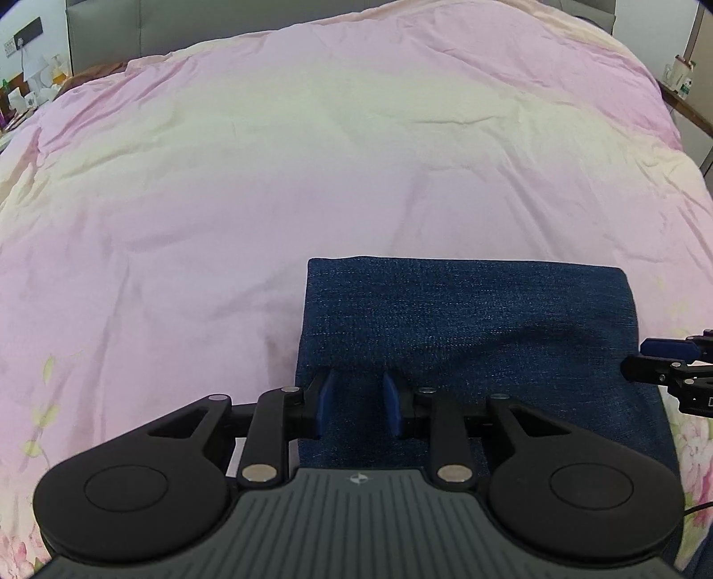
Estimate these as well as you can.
<question>How far off is the pink bedspread at (311, 156) from whoever took this picture? Measure in inches. Return JSON.</question>
<answer>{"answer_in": 12.1}</answer>
<question>How far off is point (498, 429) from whoever took this picture? Measure in inches. Return JSON.</question>
<answer>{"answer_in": 3.2}</answer>
<question>How far off is point (533, 356) from whoever took this picture? Measure in inches. Return JSON.</question>
<answer>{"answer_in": 6.1}</answer>
<question>How far off is point (251, 124) from whoever took this picture? Measure in inches. Return JSON.</question>
<answer>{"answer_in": 13.1}</answer>
<question>How far off is point (126, 87) from whoever took this picture? Measure in inches. Return JSON.</question>
<answer>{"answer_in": 16.3}</answer>
<question>How far off is point (517, 73) from whoever took this picture? Measure in inches. Return JSON.</question>
<answer>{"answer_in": 18.9}</answer>
<question>Tell me the distance from the viewpoint to point (294, 222). Measure in inches. Return JSON.</question>
<answer>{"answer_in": 10.3}</answer>
